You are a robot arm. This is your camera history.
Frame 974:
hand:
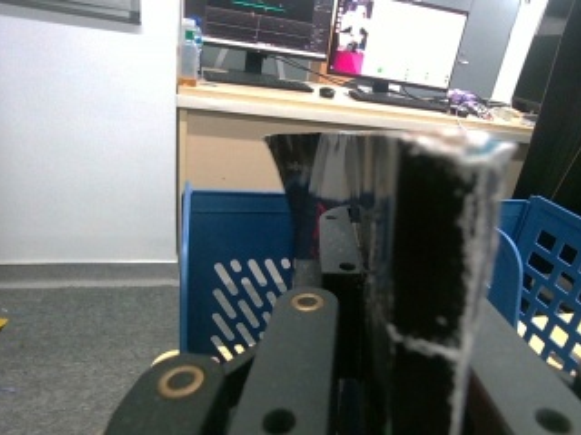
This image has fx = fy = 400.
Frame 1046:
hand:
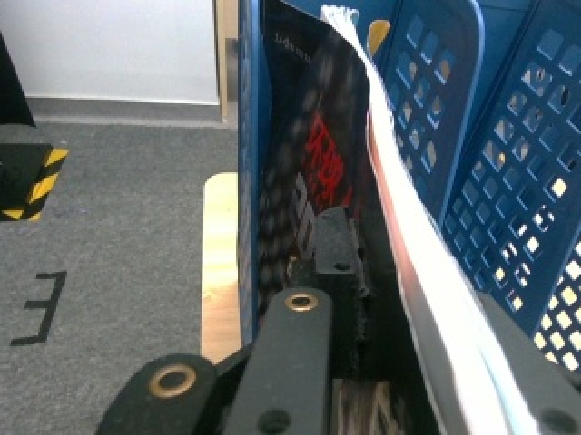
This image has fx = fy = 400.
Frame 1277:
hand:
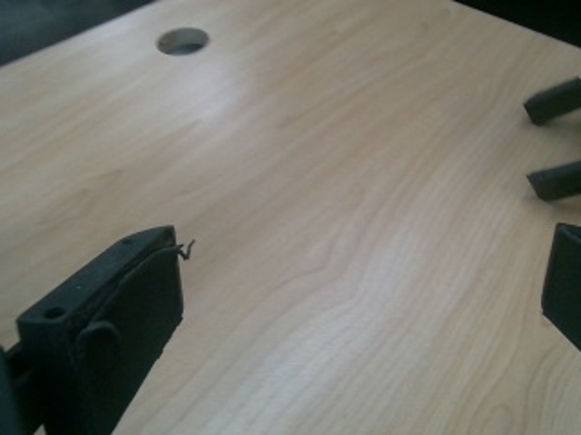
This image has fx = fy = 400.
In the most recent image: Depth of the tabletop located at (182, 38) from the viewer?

0.39 m

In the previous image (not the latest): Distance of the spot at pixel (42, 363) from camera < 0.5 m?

no

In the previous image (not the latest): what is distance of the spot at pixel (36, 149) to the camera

1.37 m

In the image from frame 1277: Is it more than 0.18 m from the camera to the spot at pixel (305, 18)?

yes

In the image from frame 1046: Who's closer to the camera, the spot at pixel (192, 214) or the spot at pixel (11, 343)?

the spot at pixel (11, 343)

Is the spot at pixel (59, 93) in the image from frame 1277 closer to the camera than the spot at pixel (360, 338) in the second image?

no

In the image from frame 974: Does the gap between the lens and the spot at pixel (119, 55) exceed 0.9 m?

yes

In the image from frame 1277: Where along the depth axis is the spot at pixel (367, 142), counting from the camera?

0.30 m

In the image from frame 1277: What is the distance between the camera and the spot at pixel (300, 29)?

0.39 m

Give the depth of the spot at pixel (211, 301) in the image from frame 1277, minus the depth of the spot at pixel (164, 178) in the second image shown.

-1.12 m

